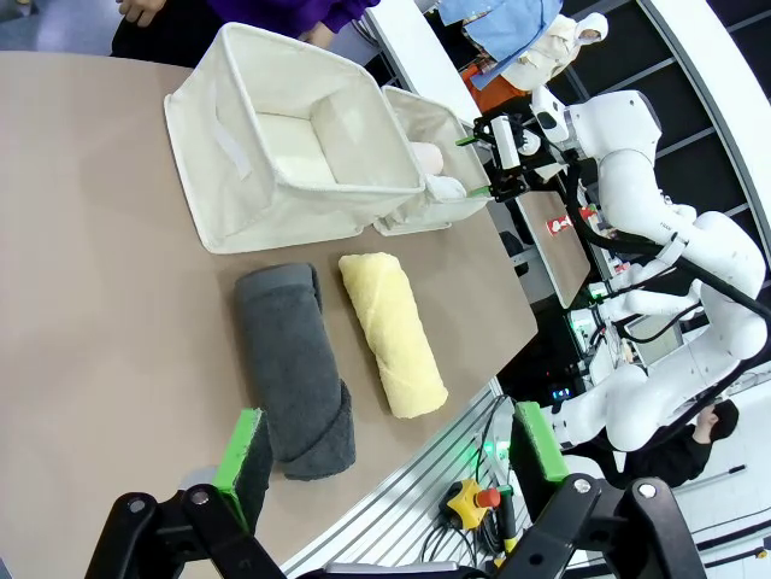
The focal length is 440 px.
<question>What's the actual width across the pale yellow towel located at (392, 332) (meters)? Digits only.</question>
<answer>0.076</answer>
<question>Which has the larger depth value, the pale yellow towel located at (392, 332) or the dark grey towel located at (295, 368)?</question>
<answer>pale yellow towel</answer>
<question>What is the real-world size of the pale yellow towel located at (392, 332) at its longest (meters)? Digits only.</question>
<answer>0.214</answer>
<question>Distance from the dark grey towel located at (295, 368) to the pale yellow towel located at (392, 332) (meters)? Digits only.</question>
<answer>0.176</answer>
